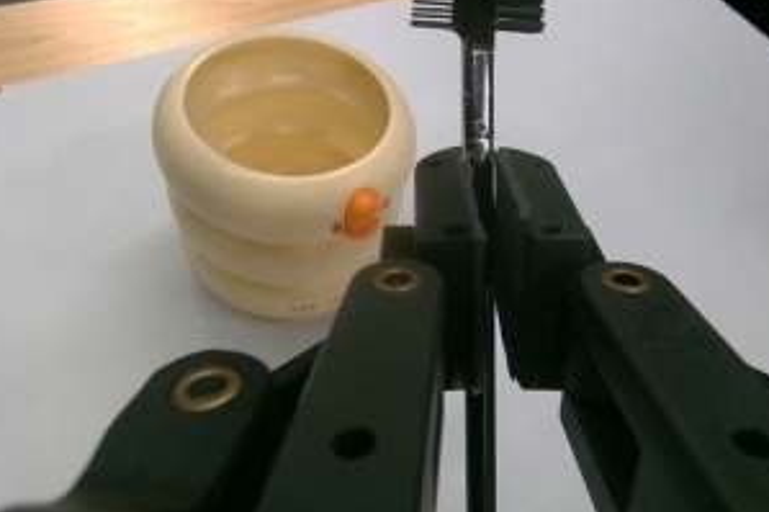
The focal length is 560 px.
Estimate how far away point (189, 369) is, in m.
0.07
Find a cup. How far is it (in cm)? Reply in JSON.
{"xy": [286, 186], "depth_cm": 19.7}
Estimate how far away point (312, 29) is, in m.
0.39
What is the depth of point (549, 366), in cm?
9.2
